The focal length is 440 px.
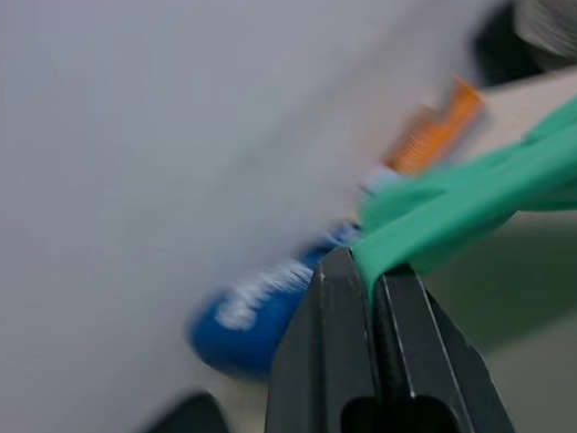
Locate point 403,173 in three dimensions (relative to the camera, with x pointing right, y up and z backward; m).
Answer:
(0.198, 0.074, -0.745)

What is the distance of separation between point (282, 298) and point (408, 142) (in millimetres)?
438

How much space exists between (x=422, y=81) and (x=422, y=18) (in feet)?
0.40

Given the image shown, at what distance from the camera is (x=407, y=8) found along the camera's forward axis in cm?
79.9

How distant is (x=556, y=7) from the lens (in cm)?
88.6

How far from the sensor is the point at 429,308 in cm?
6.9

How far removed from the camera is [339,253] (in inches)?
3.27

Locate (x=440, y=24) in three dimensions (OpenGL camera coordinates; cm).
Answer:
(29.3, 37.1, -83.5)

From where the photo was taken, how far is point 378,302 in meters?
0.07

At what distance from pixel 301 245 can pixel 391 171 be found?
225mm

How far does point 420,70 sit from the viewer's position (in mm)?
809

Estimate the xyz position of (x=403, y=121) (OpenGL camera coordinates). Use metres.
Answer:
(0.209, 0.173, -0.788)

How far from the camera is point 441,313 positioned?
68 millimetres

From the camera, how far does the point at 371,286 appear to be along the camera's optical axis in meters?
0.08

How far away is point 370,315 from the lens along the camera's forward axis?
71 millimetres
